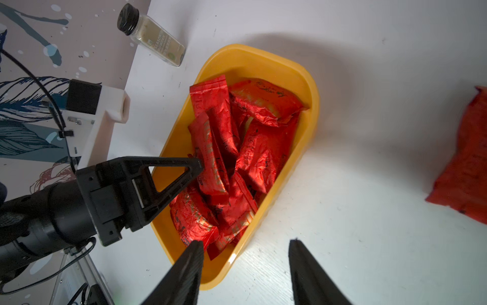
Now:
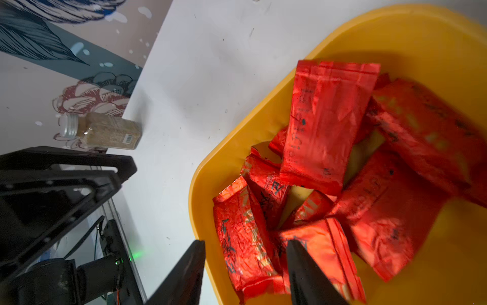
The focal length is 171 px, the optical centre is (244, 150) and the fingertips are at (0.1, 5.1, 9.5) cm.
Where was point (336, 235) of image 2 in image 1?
[240, 182]
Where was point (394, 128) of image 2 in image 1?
[242, 104]
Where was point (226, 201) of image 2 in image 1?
[176, 200]
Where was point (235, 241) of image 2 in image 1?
[183, 221]
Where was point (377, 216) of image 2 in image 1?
[256, 158]
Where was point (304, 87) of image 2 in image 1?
[197, 99]
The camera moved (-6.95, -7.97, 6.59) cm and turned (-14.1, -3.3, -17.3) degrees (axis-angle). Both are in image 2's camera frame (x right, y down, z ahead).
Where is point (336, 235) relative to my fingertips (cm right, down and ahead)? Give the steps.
Match in image 1: (240, 182)
Lens distortion: small
Corrected for the turn = (240, 182) rotated by (14.1, 3.3, 17.3) degrees = (247, 139)
Disparity in y = 139 - 235 = -96 px
Pixels from centre = 139 - 150 = -11 px
Depth = (focal length * move down - pixels from centre * move ahead) / disparity = (171 * (-7.97) - (-11) * 6.59) / (-96) = (-1362.87 - (-72.49)) / (-96) = -1290.38 / (-96) = 13.4 cm
Right of the camera: about 7.3 cm
Down from the camera: about 6.2 cm
From the fingertips = (right, down, depth) - fingertips = (7.3, 6.2, 13.4) - (0.1, 5.1, 9.5) = (7.2, 1.1, 3.9) cm
If I closed now, would that point be between the fingertips? no
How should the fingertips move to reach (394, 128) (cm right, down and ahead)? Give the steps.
Match in image 1: (242, 104)
Lens distortion: small
Corrected for the turn = (242, 104) rotated by (14.1, 3.3, 17.3) degrees = (274, 58)
Disparity in x = 274 - 394 = -120 px
Pixels from centre = 274 - 244 = 30 px
Depth = (focal length * move right - pixels from centre * move ahead) / disparity = (171 * (-6.95) - 30 * 6.59) / (-120) = (-1188.45 - 197.7) / (-120) = -1386.15 / (-120) = 11.6 cm
Right of the camera: about 10.3 cm
Down from the camera: about -1.4 cm
From the fingertips = (right, down, depth) - fingertips = (10.3, -1.4, 11.6) - (0.1, 5.1, 9.5) = (10.2, -6.5, 2.1) cm
If I closed now, would that point be between the fingertips? no
